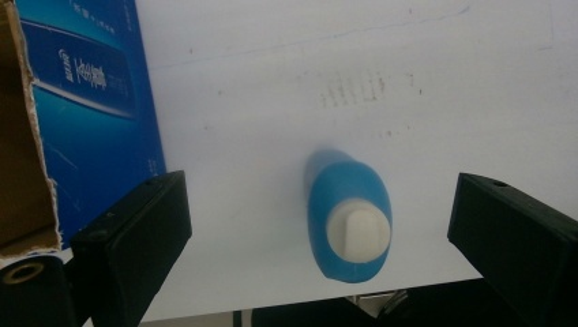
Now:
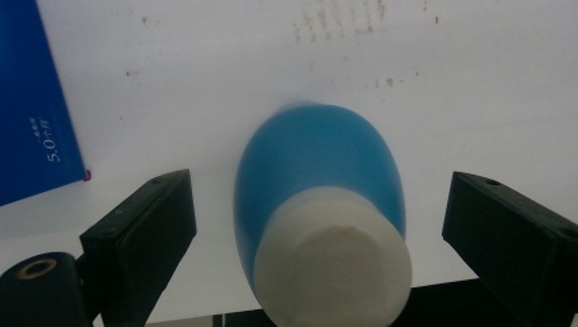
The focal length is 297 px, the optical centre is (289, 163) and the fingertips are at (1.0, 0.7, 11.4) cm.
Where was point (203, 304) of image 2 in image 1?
[230, 302]
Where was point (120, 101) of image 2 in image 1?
[199, 146]
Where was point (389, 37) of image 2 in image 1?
[388, 103]
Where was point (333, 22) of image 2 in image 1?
[348, 93]
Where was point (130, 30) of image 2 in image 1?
[209, 99]
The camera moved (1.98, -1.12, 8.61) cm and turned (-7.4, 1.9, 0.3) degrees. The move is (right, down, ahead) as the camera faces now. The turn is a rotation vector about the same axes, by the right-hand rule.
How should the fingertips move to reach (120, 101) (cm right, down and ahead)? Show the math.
In image 1: (199, 146)
Lens distortion: small
Corrected for the turn = (199, 146) rotated by (7.4, -1.9, -0.3) degrees = (186, 107)
Parallax in x = 186 − 120 = 66 px
Pixels from centre = 186 − 289 = -103 px
Depth = (focal length × move right − pixels from centre × move ahead) / parallax = (297 × 1.98 − (-103) × 8.61) / 66 = (588.06 − (-886.83)) / 66 = 1474.89 / 66 = 22.3 cm
Right of the camera = (x − centre x) × depth / focal length = (120 − 289) × 22.3 / 297 = -12.7 cm
Down from the camera = (y − centre y) × depth / focal length = (101 − 163) × 22.3 / 297 = -4.7 cm
From the fingertips = (right, down, depth) − fingertips = (-12.7, -4.7, 22.3) − (1.0, 0.7, 11.4) = (-13.7, -5.4, 10.9) cm
If I closed now, would that point be between the fingertips? no
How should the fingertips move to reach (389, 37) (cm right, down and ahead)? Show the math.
In image 1: (388, 103)
Lens distortion: small
Corrected for the turn = (388, 103) rotated by (7.4, -1.9, -0.3) degrees = (380, 62)
Parallax in y = 62 − 37 = 25 px
Pixels from centre = 62 − 163 = -101 px
Depth = (focal length × move down − pixels from centre × move ahead) / parallax = (297 × (-1.12) − (-101) × 8.61) / 25 = (-332.64 − (-869.61)) / 25 = 536.97 / 25 = 21.5 cm
Right of the camera = (x − centre x) × depth / focal length = (389 − 289) × 21.5 / 297 = 7.2 cm
Down from the camera = (y − centre y) × depth / focal length = (37 − 163) × 21.5 / 297 = -9.1 cm
From the fingertips = (right, down, depth) − fingertips = (7.2, -9.1, 21.5) − (1.0, 0.7, 11.4) = (6.2, -9.8, 10.1) cm
If I closed now, would that point be between the fingertips? no
